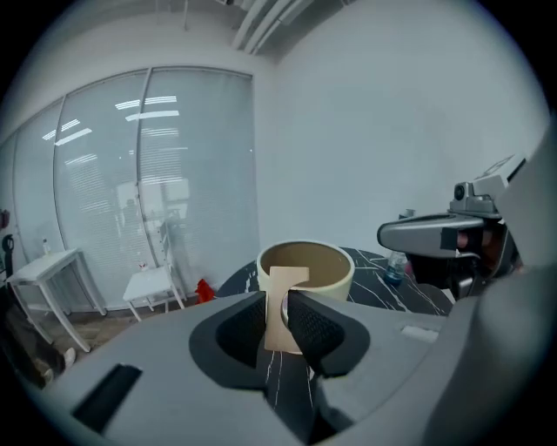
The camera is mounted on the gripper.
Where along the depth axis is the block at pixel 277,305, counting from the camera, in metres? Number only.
0.10
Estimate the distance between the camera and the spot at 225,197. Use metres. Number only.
1.21
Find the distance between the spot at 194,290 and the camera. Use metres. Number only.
1.20
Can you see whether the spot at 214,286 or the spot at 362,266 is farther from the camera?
spot at 214,286
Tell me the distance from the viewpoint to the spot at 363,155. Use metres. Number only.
0.62
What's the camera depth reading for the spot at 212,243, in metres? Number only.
1.23
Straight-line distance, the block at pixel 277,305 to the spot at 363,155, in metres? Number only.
0.85
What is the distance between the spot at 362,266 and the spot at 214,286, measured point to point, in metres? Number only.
1.46
